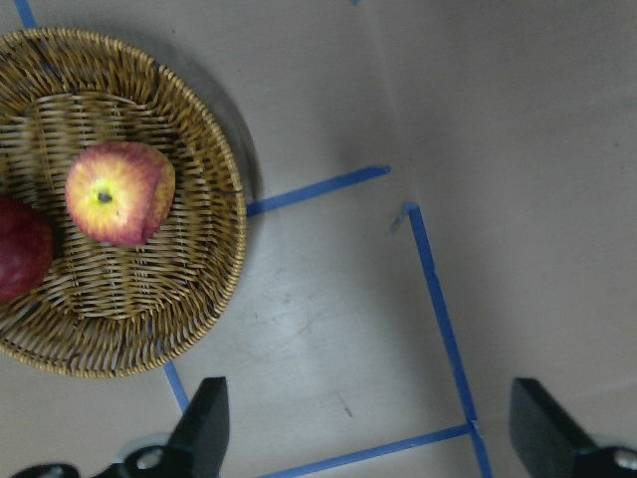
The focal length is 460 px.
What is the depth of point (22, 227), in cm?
32.1
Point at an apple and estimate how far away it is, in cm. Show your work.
Pixel: (120, 183)
Endpoints: (120, 142), (120, 244)
Apparent size = 244 - 142 = 102 px
True size ≈ 6.7 cm
Depth = focal length · true size / apparent size = 460 · 6.7 / 102 = 30.2 cm
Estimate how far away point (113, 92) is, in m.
0.342
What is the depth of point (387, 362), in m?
0.391
